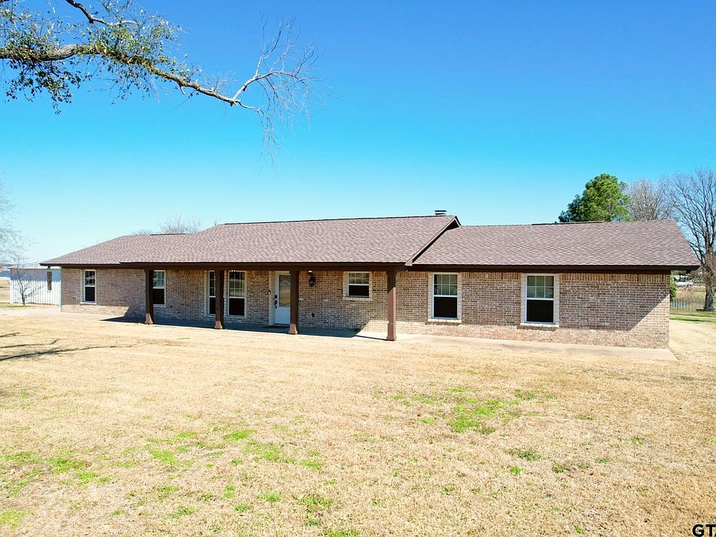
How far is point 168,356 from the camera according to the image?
1194 cm

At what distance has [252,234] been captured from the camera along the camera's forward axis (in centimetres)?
2211

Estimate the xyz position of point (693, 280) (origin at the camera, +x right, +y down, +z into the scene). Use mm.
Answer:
(22382, 770, 32781)

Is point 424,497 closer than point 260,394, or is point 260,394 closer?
point 424,497

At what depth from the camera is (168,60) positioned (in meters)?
10.4

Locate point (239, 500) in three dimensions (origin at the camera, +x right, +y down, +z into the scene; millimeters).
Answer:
(-1058, 2080, 4406)

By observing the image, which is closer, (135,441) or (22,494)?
(22,494)

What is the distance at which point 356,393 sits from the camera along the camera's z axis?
27.2ft

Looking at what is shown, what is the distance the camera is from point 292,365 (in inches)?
426

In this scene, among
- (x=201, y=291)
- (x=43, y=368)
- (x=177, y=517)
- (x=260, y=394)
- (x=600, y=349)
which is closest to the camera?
(x=177, y=517)

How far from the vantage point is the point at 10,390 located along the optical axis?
325 inches

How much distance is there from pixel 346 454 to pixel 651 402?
5.36 m

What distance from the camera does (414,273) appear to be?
16688 mm

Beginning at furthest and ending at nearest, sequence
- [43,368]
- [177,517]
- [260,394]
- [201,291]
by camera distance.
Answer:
[201,291] → [43,368] → [260,394] → [177,517]

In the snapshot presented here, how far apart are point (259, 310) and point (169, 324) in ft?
12.0

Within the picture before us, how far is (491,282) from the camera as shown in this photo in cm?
1559

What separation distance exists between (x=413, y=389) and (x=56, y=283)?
32844 millimetres

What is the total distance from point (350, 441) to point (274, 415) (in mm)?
1484

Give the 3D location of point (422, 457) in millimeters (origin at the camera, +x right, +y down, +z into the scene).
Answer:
(716, 2098, 5461)

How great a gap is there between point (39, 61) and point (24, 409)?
6.59m

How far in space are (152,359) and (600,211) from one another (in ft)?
100

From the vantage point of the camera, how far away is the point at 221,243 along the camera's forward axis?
2109 centimetres
